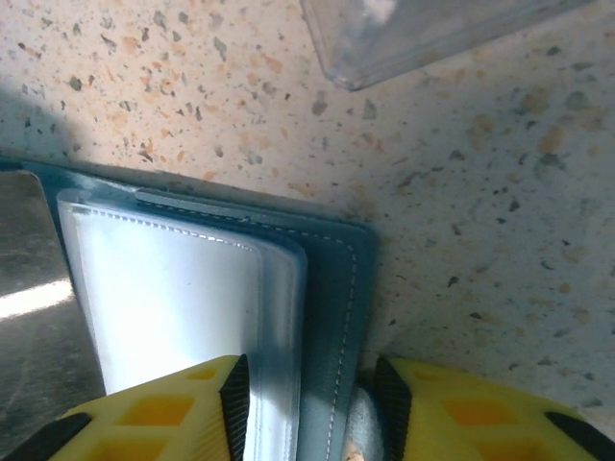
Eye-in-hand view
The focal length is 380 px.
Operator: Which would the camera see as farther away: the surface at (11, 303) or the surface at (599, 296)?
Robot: the surface at (11, 303)
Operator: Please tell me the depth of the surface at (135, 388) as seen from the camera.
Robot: about 7.2 centimeters
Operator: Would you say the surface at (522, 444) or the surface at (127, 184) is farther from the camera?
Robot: the surface at (127, 184)
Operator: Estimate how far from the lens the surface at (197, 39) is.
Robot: about 7.6 centimeters
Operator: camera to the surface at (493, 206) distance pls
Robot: about 6.9 centimeters
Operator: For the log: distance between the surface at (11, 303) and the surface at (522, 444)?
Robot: about 11.2 centimeters
